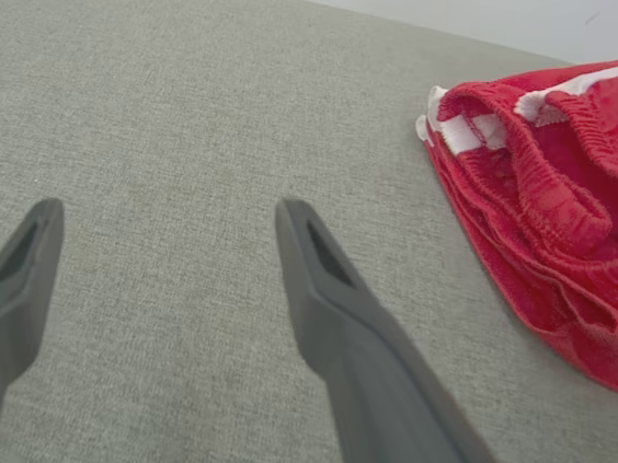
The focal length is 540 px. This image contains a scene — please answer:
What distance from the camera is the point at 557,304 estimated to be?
22.8 centimetres

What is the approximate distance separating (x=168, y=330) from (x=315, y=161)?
11.1 centimetres

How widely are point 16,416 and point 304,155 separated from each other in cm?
16.4

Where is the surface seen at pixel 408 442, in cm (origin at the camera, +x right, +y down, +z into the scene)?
(1.1, 2.4, 7.0)

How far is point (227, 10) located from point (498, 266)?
0.247 metres

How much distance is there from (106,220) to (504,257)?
0.518 ft

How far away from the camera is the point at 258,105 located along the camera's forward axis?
0.916 ft

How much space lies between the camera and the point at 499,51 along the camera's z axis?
427mm

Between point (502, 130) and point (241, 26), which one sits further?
point (241, 26)

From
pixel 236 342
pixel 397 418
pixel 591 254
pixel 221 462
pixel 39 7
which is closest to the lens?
pixel 397 418

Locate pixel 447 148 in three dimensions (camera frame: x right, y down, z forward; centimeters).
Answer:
(6.2, -3.9, 26.9)

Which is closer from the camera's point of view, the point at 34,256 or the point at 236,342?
the point at 34,256

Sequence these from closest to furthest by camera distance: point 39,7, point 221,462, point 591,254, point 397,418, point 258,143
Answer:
point 397,418 → point 221,462 → point 591,254 → point 258,143 → point 39,7

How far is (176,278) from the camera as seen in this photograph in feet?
0.655

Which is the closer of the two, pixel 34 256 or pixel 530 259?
pixel 34 256

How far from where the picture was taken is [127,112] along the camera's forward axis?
9.79 inches

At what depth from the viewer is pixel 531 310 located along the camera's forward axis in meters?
0.231

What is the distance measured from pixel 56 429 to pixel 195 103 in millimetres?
168

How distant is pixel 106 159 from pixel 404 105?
0.172 metres

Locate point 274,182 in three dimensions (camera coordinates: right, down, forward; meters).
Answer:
(-0.015, -0.022, 0.243)

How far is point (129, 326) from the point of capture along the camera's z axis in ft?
0.604

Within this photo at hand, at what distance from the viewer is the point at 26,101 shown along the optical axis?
23.7 cm

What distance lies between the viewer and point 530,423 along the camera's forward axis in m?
0.211
